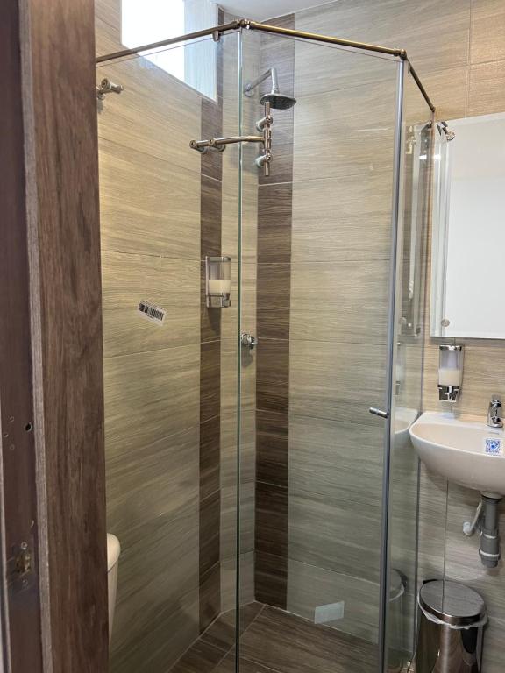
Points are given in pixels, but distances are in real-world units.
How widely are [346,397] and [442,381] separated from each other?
1.22 ft

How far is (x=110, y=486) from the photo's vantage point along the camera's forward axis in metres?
1.48

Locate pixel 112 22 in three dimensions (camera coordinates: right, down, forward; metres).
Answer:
(-0.42, -0.95, 1.46)

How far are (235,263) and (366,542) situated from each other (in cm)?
113

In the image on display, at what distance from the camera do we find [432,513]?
75.7 inches

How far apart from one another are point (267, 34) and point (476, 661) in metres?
2.25

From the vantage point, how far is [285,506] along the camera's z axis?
1.89m

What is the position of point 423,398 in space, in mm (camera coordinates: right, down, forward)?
(683, 246, 1928)

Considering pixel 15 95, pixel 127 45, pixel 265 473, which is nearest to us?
pixel 15 95

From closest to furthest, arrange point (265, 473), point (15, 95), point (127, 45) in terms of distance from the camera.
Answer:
point (15, 95)
point (127, 45)
point (265, 473)

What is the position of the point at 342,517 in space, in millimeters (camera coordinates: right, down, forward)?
(345, 695, 1854)

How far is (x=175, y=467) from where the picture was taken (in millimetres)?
1665

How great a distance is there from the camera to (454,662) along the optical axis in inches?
68.3

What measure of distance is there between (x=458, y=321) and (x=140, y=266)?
118 centimetres

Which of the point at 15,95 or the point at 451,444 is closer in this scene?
the point at 15,95

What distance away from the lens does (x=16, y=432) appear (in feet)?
1.74

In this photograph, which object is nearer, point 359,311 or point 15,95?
point 15,95

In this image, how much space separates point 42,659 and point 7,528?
0.17 metres

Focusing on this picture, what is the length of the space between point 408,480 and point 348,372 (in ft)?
1.59

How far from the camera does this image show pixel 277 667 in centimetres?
183

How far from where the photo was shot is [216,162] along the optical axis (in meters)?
1.58

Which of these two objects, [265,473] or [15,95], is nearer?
[15,95]

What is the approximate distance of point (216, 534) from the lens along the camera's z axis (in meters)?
1.73
